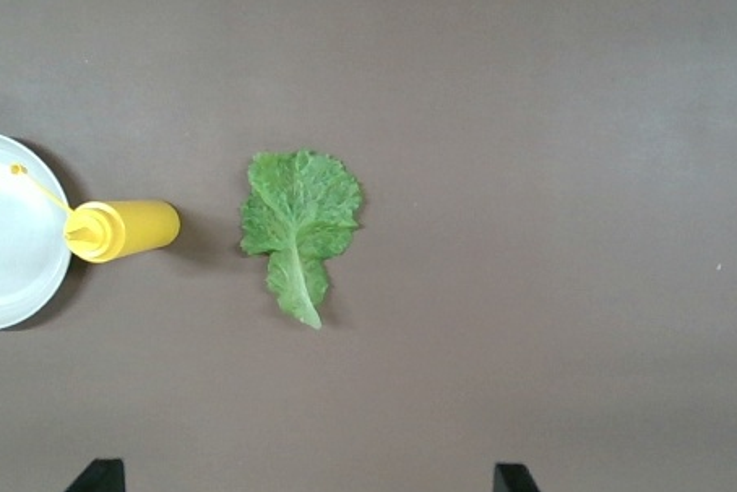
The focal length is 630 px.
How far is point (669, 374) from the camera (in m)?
0.610
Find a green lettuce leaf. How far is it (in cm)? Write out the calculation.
Pixel: (299, 210)
Edges: (269, 286), (319, 154)
Size in pixels = √((319 - 269)² + (286 - 154)²) = 141 px
Physical size ≈ 13.6 cm
Depth = focal length × physical size / size in pixels = 630 × 13.6 / 141 = 60.8 cm
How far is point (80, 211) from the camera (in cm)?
48.1
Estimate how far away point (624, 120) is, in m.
0.593
